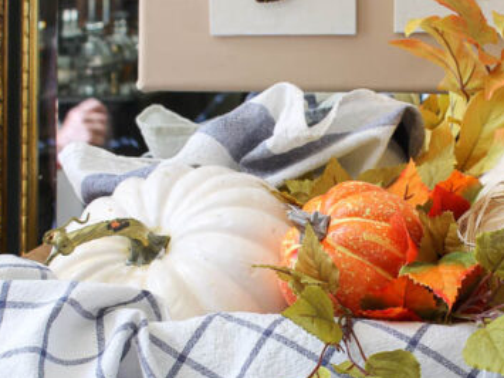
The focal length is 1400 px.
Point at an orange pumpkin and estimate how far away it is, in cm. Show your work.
Pixel: (361, 239)
Opposite edges: (281, 286), (412, 208)
Span in pixels = √((412 - 281)² + (286 - 208)²) = 152 px
True span ≈ 9.7 cm
Distance from the camera = focal length × true span / span in pixels = 1400 × 9.7 / 152 = 89.3 cm
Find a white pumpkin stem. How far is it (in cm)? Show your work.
Pixel: (111, 229)
Opposite edges: (44, 238), (171, 240)
Span in pixels = √((171 - 44)² + (240 - 238)²) = 127 px
True span ≈ 8.5 cm
Distance from the camera = focal length × true span / span in pixels = 1400 × 8.5 / 127 = 93.7 cm
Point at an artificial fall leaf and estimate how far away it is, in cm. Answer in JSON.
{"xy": [449, 2], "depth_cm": 105.1}
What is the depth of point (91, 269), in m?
0.95
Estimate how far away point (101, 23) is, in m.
1.39
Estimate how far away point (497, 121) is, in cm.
101.2
